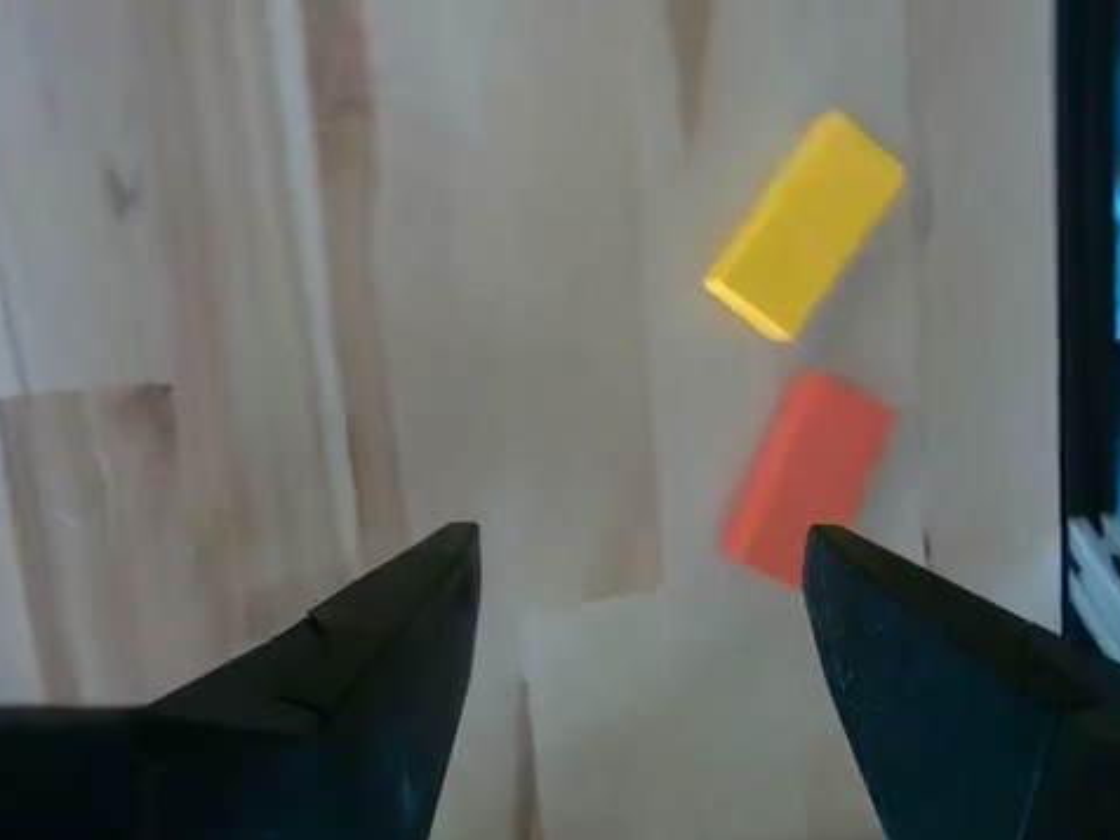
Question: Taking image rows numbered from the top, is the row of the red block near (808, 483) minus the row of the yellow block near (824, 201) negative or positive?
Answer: Positive

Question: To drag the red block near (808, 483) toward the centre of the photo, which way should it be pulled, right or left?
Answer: Left

